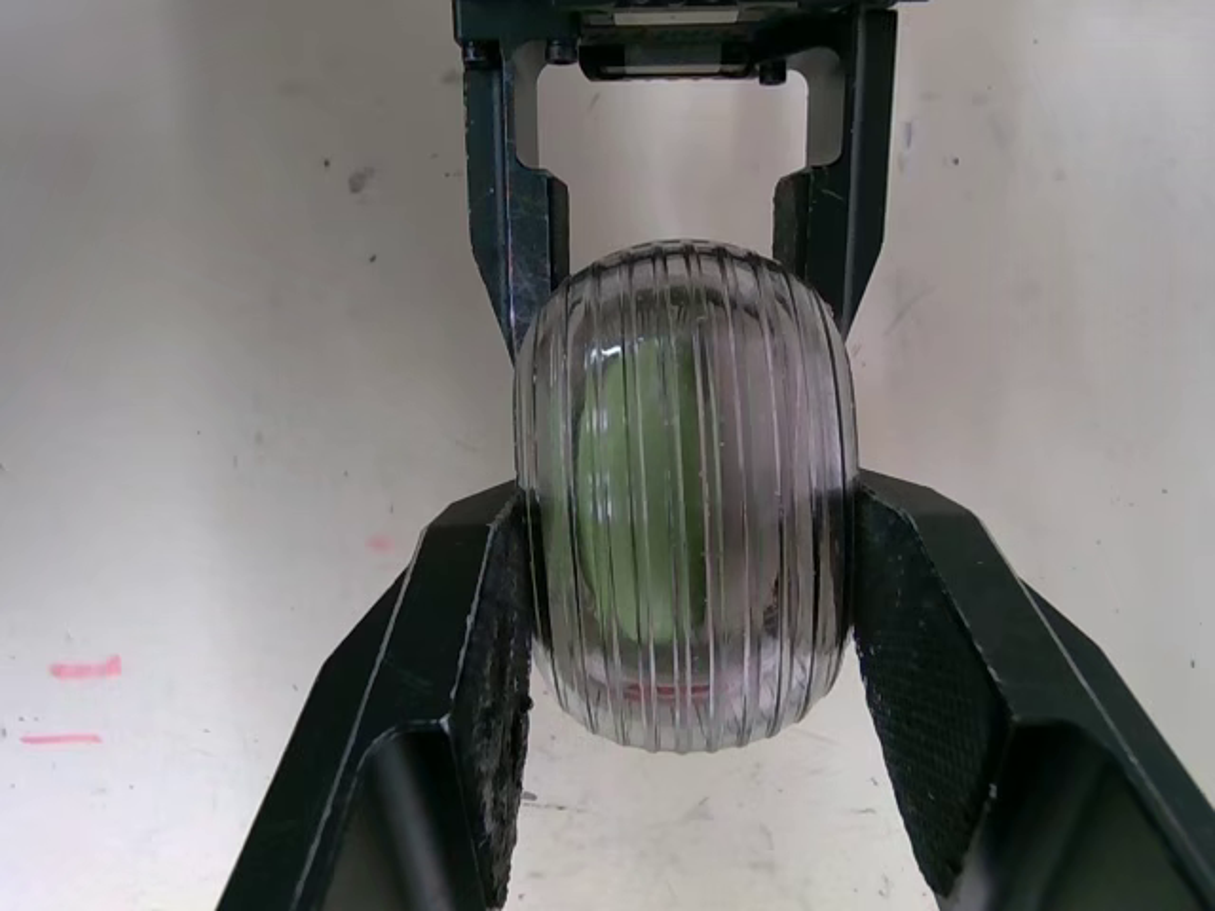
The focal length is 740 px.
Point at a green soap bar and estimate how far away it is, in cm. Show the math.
Pixel: (638, 431)
Opposite edges: (640, 342), (640, 640)
Span in pixels = 640 - 342 = 298 px
Real span ≈ 3.5 cm
Depth = focal length · real span / span in pixels = 740 · 3.5 / 298 = 8.7 cm
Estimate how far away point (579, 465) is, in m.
0.09
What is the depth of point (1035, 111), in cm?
18.9
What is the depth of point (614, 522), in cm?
8.6
